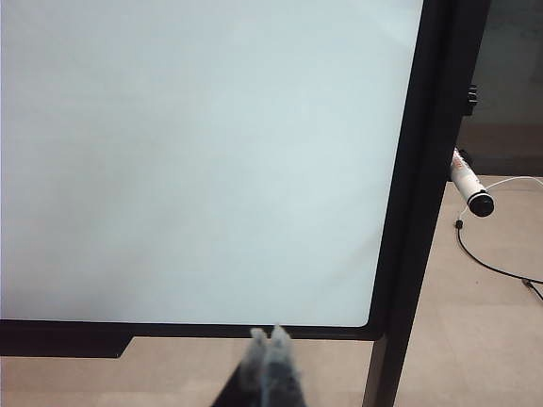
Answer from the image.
The pen @ (469, 185): still ahead of the fingertips after they advance 30 cm in the direction they face?
=> No
Must the jaws be moved left so they line up with the pen @ (469, 185)?
=> No
